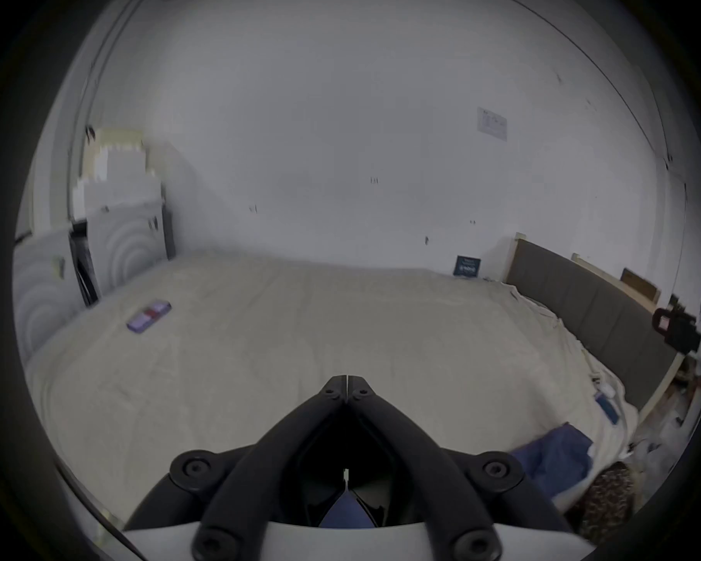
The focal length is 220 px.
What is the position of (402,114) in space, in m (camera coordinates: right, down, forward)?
(0.274, -0.872, 0.918)

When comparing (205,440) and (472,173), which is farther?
(472,173)

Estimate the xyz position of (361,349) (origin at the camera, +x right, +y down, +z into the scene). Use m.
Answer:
(0.028, 0.176, 0.542)

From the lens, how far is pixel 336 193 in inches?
42.86

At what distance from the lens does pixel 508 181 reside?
1035 millimetres

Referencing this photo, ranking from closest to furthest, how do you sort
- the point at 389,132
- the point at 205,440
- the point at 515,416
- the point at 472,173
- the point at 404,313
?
the point at 205,440 → the point at 515,416 → the point at 404,313 → the point at 389,132 → the point at 472,173

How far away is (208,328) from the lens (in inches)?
20.37

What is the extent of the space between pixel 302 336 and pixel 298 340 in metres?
0.017

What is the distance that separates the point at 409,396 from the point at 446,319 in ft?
1.269

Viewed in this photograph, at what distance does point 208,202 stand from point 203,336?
0.973 m

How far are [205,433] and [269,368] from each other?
0.204 m

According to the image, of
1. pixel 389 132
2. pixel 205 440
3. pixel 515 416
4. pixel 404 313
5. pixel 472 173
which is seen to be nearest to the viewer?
pixel 205 440

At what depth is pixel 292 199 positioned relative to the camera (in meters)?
1.096

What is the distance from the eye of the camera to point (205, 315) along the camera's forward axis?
57.0 centimetres

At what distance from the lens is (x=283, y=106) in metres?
0.888

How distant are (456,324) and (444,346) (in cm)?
14.6

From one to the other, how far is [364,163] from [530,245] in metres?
1.043

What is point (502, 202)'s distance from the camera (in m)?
1.091

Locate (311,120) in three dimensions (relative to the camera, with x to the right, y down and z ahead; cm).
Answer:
(-20.0, -83.2, 92.9)

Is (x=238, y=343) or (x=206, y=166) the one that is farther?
(x=206, y=166)

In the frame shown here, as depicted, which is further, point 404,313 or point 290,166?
point 290,166

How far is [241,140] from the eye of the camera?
3.119ft

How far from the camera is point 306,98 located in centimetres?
87.7
